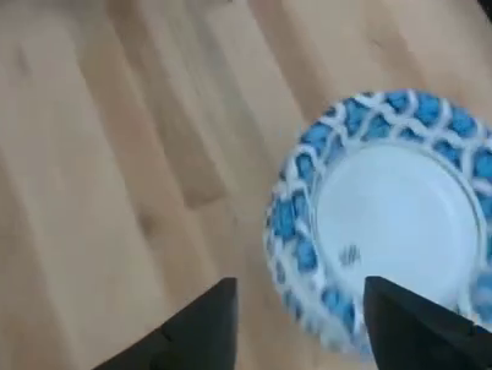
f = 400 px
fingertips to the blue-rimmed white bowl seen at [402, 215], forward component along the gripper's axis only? The blue-rimmed white bowl seen at [402, 215]: 16.6 centimetres.
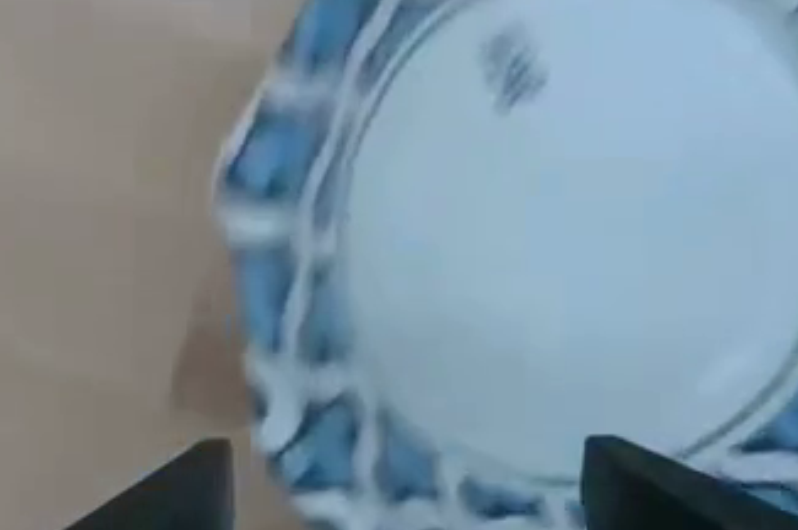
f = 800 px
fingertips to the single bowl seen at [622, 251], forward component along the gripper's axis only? The single bowl seen at [622, 251]: 10.4 centimetres.
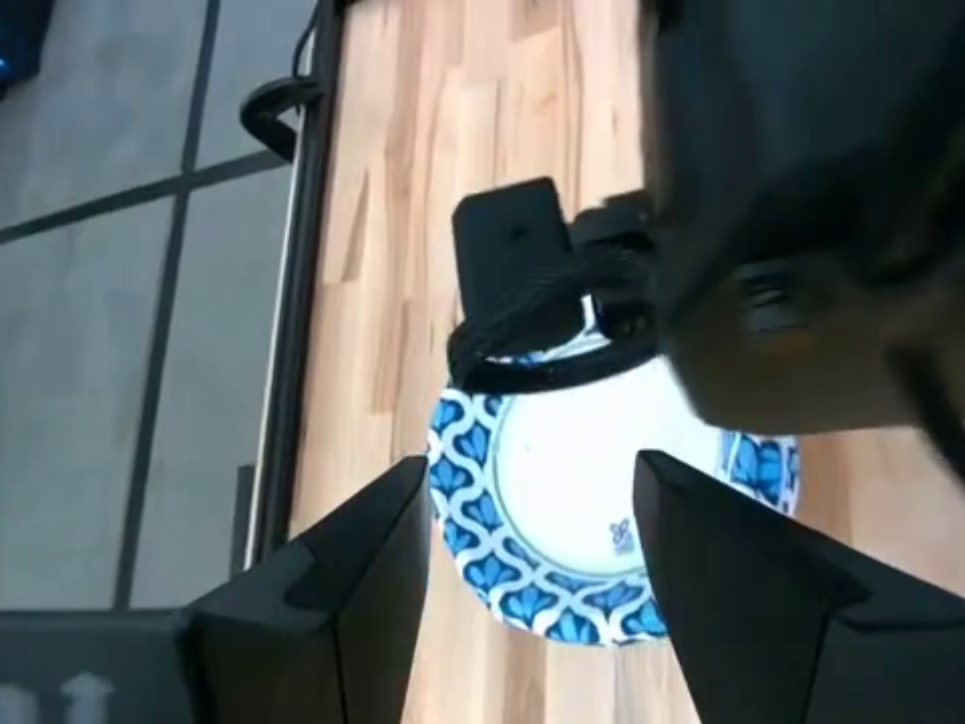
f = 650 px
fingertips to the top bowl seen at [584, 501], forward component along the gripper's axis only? The top bowl seen at [584, 501]: 23.0 centimetres.
